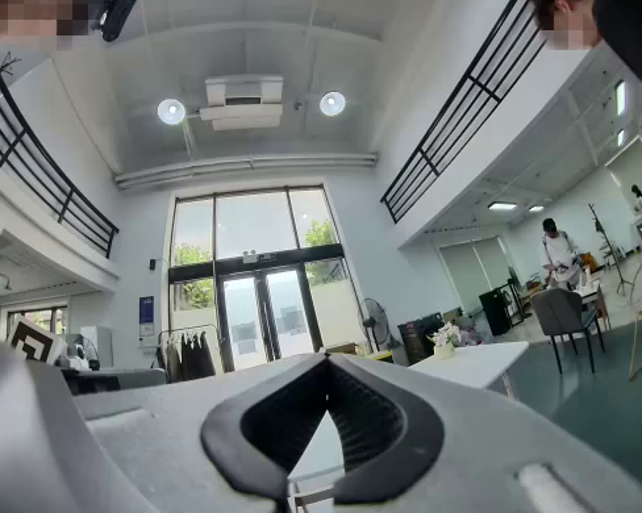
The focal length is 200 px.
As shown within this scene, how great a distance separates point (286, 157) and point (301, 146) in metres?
0.86

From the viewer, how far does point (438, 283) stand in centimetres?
392.1

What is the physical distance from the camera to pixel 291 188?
181.76 inches

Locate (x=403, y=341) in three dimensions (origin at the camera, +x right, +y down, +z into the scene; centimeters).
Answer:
(138.3, 144.3, 307.1)

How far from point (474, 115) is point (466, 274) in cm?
358.4

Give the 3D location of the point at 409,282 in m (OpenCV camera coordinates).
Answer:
(1.792, 0.522, 3.798)

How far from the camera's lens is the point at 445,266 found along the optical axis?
163.44 inches

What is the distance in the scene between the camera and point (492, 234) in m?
4.99

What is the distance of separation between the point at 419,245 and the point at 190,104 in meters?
5.77

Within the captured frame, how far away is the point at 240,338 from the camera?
3134mm

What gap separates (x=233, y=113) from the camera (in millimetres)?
3164

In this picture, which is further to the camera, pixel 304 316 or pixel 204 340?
pixel 304 316

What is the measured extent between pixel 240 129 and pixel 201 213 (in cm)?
213.3

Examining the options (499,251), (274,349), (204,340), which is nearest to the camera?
(204,340)

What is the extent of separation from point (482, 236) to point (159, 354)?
311.35 inches

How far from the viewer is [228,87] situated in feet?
9.00

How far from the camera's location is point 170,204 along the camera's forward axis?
140.07 inches

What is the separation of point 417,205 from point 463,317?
237.7cm

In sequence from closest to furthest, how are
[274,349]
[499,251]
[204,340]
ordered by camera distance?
1. [204,340]
2. [274,349]
3. [499,251]

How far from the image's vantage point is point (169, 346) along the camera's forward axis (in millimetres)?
2401

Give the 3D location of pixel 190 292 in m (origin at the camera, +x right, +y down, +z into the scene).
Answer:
(-2.394, 0.659, 3.276)

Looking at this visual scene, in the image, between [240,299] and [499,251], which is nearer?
[240,299]

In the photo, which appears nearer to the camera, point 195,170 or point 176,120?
point 176,120
